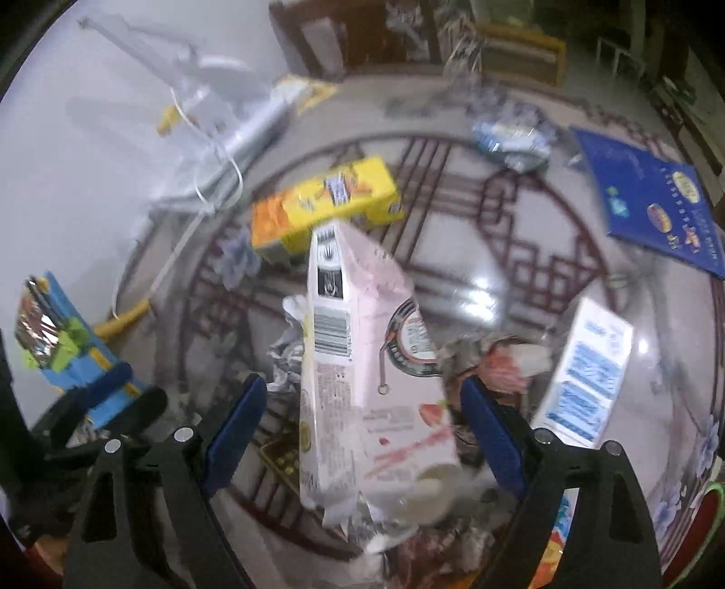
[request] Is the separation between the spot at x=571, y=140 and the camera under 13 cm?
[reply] no
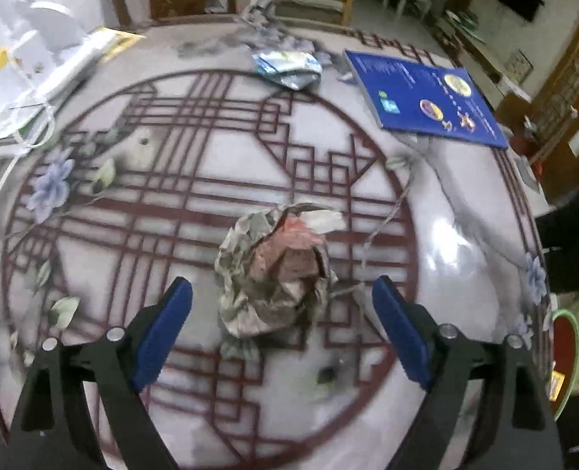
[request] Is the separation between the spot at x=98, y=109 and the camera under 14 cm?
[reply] no
